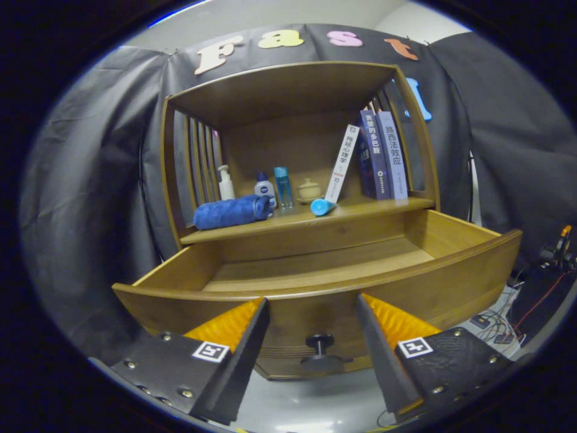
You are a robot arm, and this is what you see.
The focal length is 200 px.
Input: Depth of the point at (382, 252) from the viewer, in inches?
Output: 15.2 in
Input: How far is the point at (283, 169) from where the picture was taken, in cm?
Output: 58.0 cm
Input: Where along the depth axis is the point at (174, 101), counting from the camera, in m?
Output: 0.346 m
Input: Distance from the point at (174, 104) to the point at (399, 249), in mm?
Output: 670 mm
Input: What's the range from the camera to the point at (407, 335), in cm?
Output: 6.8 cm
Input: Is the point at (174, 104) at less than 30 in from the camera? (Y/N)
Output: Y
